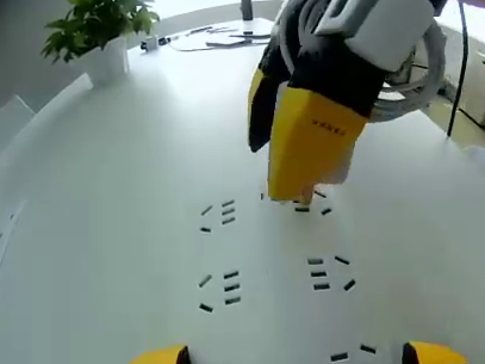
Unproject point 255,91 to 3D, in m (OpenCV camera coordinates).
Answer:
(0.005, -0.051, 0.134)

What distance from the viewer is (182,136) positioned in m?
0.279

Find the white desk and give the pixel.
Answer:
[77, 169]

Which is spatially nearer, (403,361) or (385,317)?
(403,361)

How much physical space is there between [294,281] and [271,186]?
0.043m

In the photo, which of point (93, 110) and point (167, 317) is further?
point (93, 110)

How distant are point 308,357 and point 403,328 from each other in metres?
0.067

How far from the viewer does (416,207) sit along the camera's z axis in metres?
0.159

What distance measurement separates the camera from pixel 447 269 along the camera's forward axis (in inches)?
4.60

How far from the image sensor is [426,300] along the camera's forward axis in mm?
107

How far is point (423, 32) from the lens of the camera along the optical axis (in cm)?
5.3

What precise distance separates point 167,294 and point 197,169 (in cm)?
11.6

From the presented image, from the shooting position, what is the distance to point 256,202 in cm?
13.9

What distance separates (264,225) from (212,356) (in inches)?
2.73

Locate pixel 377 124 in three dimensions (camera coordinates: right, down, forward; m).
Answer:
(0.147, -0.071, 0.249)

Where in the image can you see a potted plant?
[99, 17]

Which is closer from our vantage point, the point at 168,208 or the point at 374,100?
the point at 374,100

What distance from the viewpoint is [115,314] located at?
0.447ft

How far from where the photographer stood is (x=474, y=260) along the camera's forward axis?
0.114m
